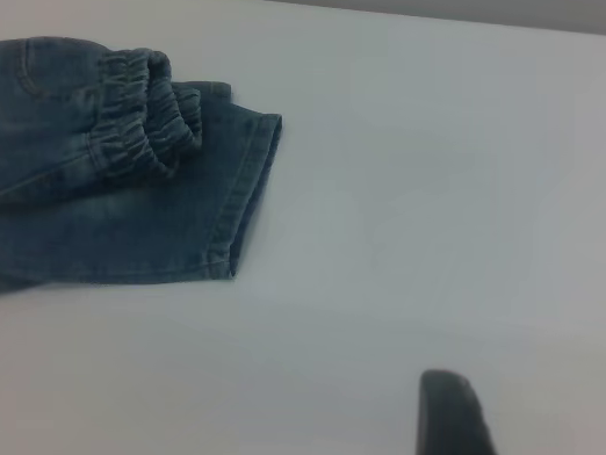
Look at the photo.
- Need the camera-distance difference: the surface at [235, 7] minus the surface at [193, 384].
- 29.5 centimetres
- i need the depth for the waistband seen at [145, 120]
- 56.7 centimetres
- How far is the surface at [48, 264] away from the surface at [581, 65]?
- 52.2 centimetres
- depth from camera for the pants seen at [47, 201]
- 55.0 centimetres
